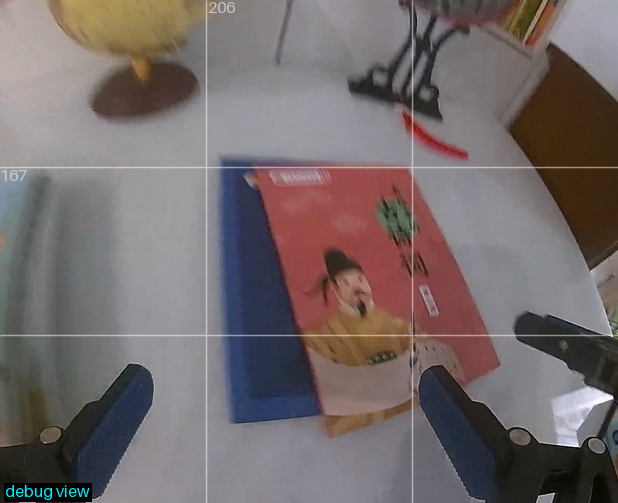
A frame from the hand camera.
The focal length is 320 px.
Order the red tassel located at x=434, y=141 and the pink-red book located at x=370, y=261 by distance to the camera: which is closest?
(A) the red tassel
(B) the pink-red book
B
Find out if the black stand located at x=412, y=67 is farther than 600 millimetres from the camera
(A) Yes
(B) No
B
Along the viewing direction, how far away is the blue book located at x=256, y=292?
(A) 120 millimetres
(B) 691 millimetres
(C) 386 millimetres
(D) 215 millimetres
D
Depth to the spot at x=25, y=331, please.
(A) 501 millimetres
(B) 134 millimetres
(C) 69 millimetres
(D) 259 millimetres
B
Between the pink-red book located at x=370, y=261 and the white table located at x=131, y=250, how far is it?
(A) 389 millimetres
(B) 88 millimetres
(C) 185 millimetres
C
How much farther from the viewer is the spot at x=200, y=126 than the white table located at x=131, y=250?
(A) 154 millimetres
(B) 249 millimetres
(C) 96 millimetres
C
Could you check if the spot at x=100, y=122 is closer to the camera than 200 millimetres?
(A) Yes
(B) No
B
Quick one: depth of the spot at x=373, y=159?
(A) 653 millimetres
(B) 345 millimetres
B
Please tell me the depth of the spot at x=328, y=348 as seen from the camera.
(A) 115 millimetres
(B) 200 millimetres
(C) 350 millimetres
B
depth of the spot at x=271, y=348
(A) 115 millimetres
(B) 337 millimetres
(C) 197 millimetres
C
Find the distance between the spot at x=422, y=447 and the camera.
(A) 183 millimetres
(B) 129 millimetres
A
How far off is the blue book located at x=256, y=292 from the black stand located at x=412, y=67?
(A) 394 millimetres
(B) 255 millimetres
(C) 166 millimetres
A
